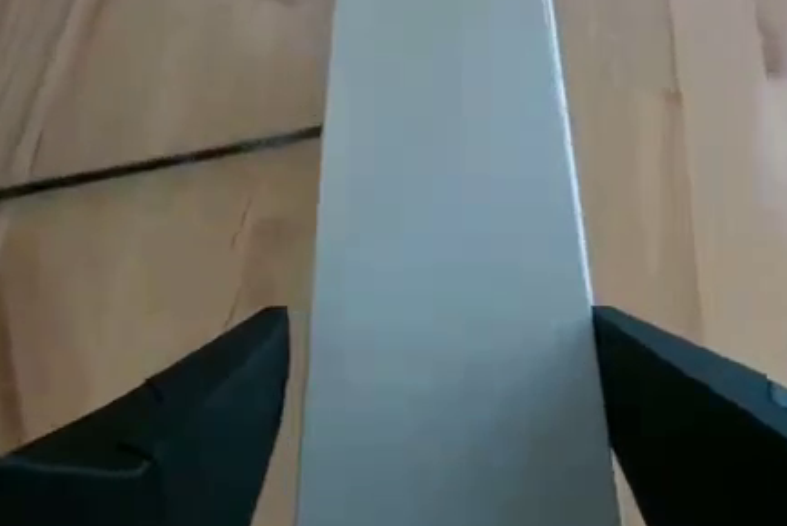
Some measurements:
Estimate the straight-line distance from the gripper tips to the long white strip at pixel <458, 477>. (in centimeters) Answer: about 2.7 centimeters
